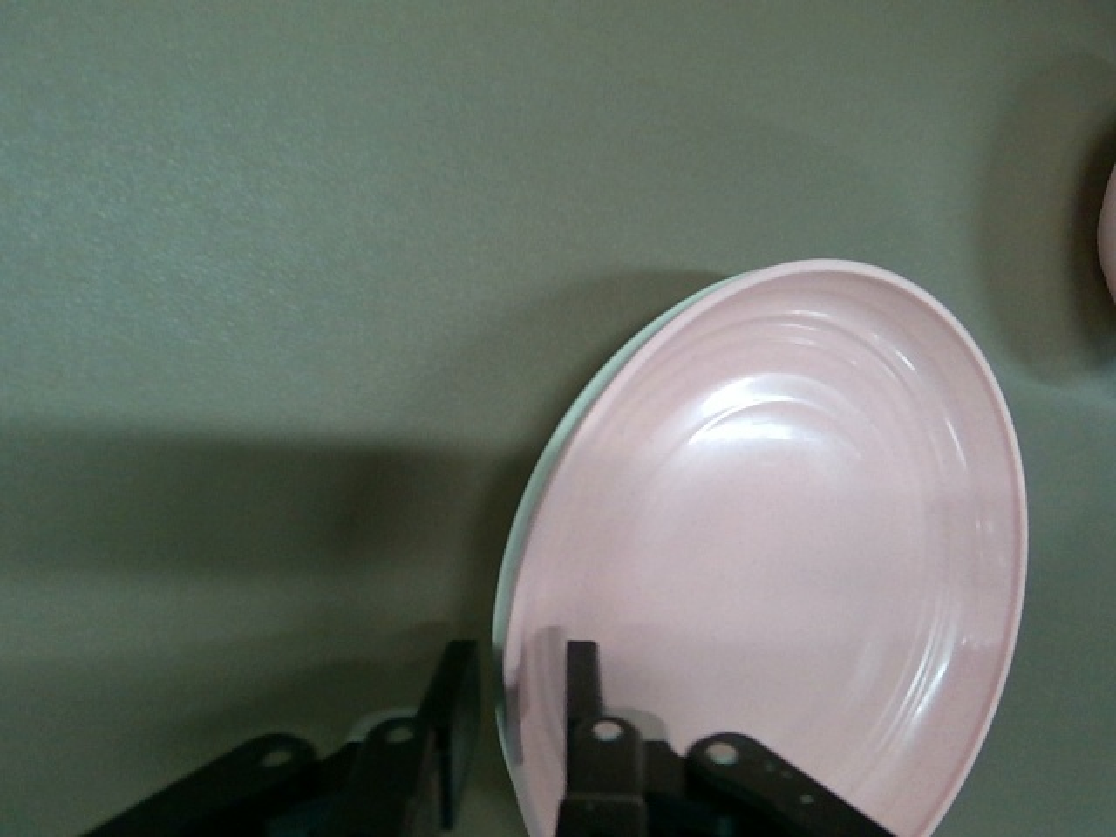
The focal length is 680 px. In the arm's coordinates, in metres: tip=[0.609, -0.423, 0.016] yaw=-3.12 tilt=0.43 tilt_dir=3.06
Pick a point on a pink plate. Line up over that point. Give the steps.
Pink plate: pixel (773, 510)
Going straight down, the gripper lands at: (521, 681)
Offset right in the image ≈ 0.084 m
Offset up in the image ≈ 0.031 m
Image right, in the arm's axes = (cos(yaw), sin(yaw)) = (cos(-3.12), sin(-3.12)) = (-1.000, -0.022)
Image up, in the arm's axes = (-sin(yaw), cos(yaw)) = (0.022, -1.000)
Move = offset right × image right + offset up × image up = 0.084 × (-1.000, -0.022) + 0.031 × (0.022, -1.000) = (-0.083, -0.033) m
New position = tip + move = (0.609, -0.423) + (-0.083, -0.033) = (0.526, -0.456) m
Distance to move = √((-0.083)² + (-0.033)²) = 0.089 m
Lined up already (within 0.02 m)? 0.089 ≥ 0.02, so no
